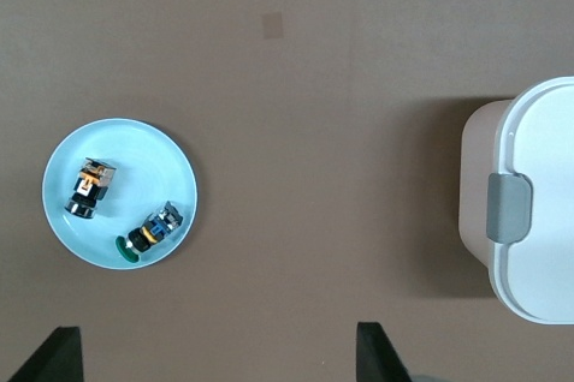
Question: To line the hand up with the blue plate near (153, 174), how far left or right, and how far up or down? Report lengths in metres. Return JSON. Positive means right and up.
Answer: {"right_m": -0.111, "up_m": 0.007}

Question: Is the gripper going to be short of the blue plate near (153, 174) even after moving 0.83 m in the direction it points? Return JSON.
Answer: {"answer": false}

